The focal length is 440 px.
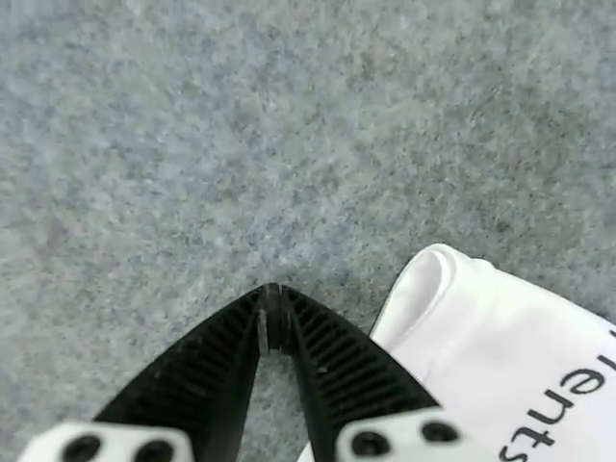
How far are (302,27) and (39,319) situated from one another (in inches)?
4.32

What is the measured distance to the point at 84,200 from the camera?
121mm

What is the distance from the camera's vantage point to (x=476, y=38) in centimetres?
12.6

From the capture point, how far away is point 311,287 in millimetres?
132

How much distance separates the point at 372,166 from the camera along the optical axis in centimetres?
12.8

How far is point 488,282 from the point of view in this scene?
0.419ft

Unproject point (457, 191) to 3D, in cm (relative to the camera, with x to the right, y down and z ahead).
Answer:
(4.9, -1.1, 13.3)

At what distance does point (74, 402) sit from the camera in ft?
0.424

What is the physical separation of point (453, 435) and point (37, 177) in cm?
11.7

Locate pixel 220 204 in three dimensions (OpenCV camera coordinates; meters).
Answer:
(-0.022, -0.006, 0.125)

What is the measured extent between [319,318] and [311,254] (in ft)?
0.077

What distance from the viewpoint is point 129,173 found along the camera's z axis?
0.397ft

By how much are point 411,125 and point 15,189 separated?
111mm

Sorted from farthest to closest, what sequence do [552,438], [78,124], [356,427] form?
[552,438], [78,124], [356,427]

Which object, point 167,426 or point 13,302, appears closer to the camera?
point 167,426

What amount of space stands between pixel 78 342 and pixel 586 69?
0.170 metres

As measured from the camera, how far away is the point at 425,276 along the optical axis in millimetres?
129

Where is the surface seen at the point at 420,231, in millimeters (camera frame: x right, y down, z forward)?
(37, 2, 133)

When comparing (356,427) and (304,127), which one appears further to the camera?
(304,127)

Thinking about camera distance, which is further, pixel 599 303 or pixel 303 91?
pixel 599 303

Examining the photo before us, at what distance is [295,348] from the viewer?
0.354 feet

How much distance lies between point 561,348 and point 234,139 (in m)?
0.116

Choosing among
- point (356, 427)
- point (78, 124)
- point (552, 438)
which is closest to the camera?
point (356, 427)
